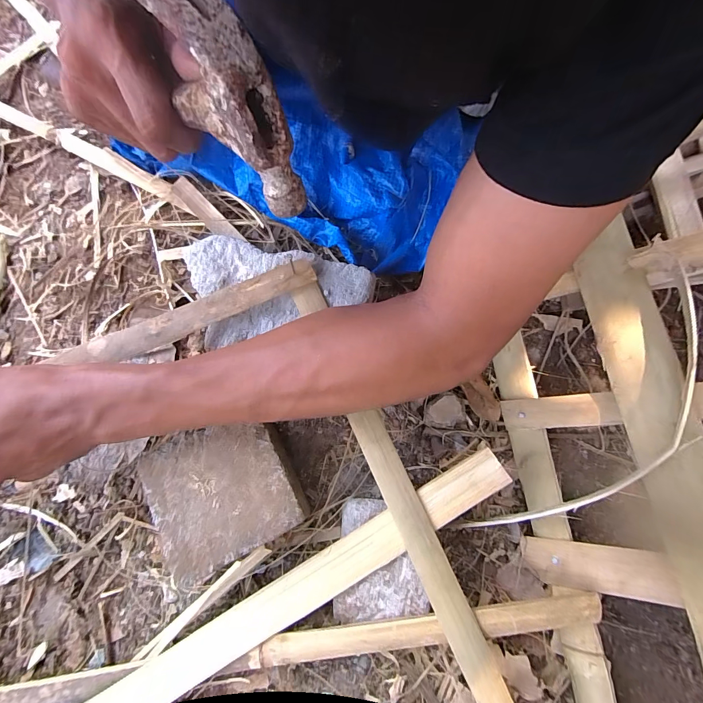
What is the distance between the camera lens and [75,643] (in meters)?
0.29

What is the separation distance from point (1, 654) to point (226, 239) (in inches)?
15.66

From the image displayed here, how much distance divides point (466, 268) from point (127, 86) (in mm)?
194

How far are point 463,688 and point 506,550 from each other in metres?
0.10

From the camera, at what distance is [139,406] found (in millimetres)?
229

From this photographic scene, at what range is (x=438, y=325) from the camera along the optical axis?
213mm

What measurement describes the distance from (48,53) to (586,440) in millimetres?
812

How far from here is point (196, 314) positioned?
28.0cm

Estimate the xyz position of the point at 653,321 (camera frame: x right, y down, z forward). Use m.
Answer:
(0.223, -0.022, 0.261)

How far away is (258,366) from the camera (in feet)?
0.75

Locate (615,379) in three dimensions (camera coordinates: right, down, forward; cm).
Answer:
(20.2, 2.1, 27.0)

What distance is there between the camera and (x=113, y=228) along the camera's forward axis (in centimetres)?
39.6

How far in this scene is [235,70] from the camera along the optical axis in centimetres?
13.9

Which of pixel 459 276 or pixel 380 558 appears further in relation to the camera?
pixel 380 558

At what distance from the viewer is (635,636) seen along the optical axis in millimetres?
284

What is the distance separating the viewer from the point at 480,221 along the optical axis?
17.7 centimetres

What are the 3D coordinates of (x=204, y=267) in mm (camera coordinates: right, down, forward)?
(-128, -73, 306)

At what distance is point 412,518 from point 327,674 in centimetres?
14.3

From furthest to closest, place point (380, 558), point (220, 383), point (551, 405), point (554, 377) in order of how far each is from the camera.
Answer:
point (554, 377)
point (551, 405)
point (380, 558)
point (220, 383)

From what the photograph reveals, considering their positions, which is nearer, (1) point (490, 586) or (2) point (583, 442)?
(1) point (490, 586)

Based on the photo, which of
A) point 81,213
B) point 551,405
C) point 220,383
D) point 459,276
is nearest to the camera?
point 459,276

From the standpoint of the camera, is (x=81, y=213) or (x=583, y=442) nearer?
(x=583, y=442)

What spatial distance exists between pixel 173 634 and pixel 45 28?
2.471ft
